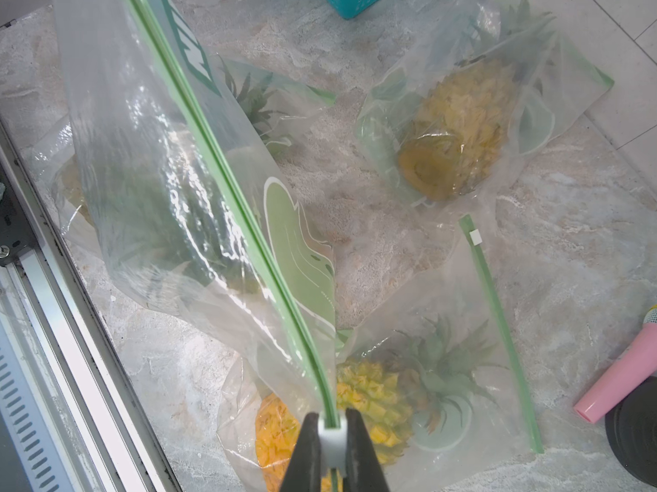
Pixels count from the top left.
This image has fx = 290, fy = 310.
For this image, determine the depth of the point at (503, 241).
About 38.6 cm

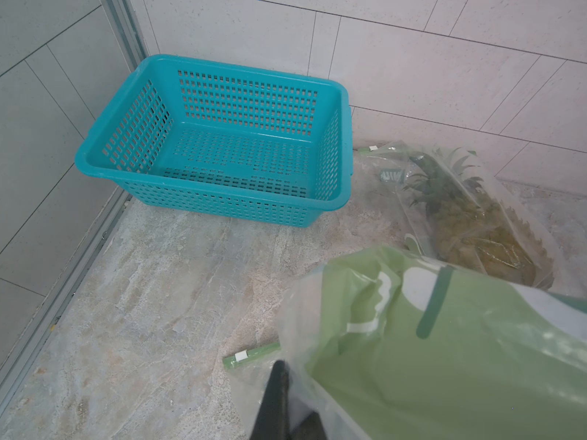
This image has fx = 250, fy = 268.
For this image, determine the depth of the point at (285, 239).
About 38.0 cm

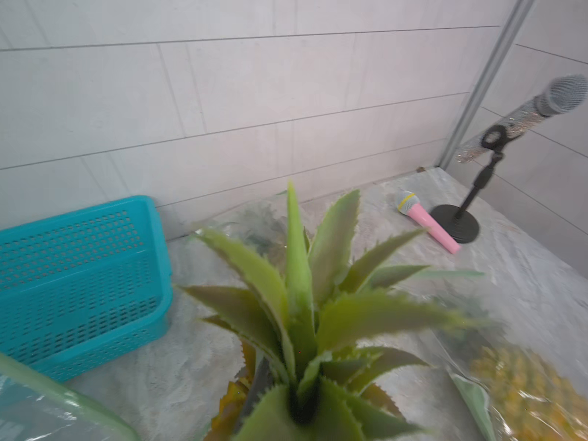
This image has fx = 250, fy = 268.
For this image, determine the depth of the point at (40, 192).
About 41.8 cm

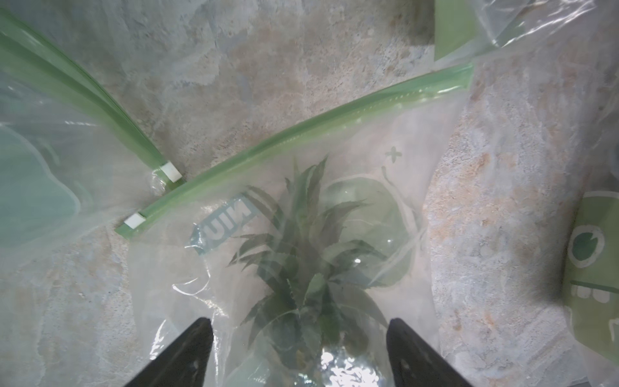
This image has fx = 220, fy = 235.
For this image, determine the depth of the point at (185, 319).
About 20.2 cm

